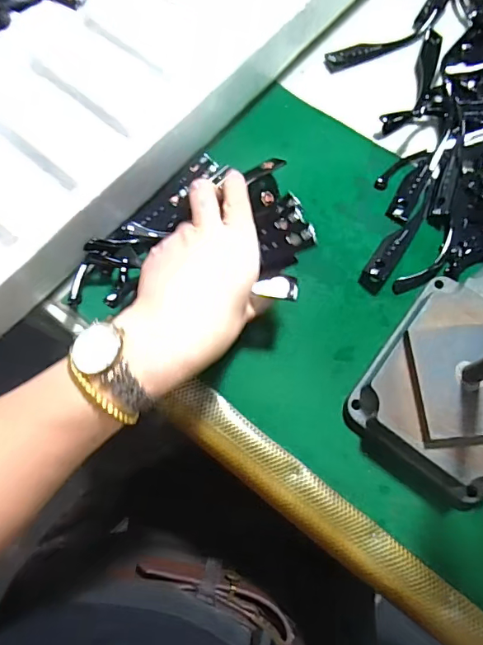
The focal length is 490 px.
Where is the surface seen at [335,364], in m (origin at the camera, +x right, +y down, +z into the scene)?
(0.075, 0.033, 0.386)

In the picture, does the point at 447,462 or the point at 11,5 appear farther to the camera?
the point at 11,5

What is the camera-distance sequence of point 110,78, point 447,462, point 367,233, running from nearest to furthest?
point 447,462, point 367,233, point 110,78

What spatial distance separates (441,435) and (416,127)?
30.1cm

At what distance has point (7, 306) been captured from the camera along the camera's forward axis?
35.7 cm

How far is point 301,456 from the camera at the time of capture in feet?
1.190

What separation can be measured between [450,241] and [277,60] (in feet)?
0.730

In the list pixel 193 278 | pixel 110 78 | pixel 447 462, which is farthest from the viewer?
pixel 110 78

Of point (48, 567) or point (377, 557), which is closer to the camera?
point (377, 557)

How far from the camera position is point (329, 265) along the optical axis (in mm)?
410

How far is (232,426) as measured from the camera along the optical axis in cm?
36.4

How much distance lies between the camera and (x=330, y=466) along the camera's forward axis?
0.359 metres

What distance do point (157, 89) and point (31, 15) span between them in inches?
4.94

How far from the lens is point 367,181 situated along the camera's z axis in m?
0.443

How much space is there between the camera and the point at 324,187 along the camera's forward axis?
437 millimetres

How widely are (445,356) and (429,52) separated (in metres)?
0.330

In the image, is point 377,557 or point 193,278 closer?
point 193,278

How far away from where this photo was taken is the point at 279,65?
448 mm

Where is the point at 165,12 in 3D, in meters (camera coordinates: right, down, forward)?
(-0.076, -0.310, 0.486)

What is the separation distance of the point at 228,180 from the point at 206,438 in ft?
0.635

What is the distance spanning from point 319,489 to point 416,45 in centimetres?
44.3

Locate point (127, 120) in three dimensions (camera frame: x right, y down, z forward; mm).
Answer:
(-118, -209, 502)

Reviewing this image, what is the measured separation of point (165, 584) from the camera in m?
0.387
